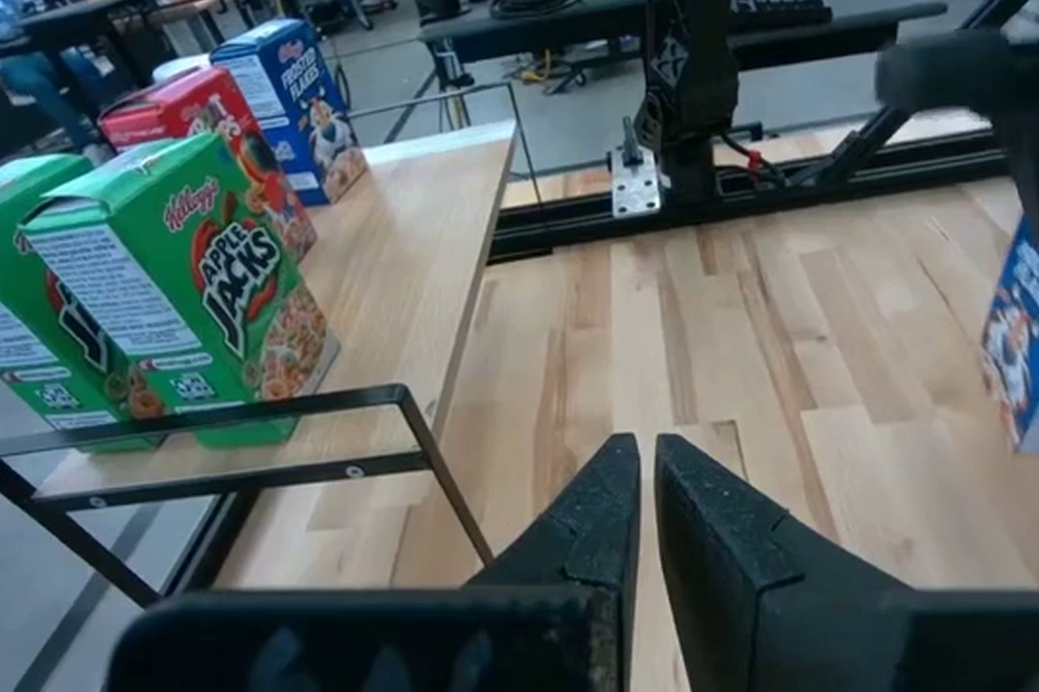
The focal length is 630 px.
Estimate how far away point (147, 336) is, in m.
0.244
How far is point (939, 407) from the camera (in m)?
0.414
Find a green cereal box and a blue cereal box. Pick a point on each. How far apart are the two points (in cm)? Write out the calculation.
Green cereal box: pixel (174, 265), depth: about 23.3 cm
Blue cereal box: pixel (268, 56), depth: about 43.3 cm
Gap in the image plane: about 18.7 cm
Depth gap = 43.3 - 23.3 = 20.0 cm
Total distance = sqrt(gap in the image plane^2 + depth gap^2) = sqrt(18.7^2 + 20.0^2) = 27.4 cm
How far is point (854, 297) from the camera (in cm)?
51.5
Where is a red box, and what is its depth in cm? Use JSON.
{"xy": [191, 105], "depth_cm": 34.7}
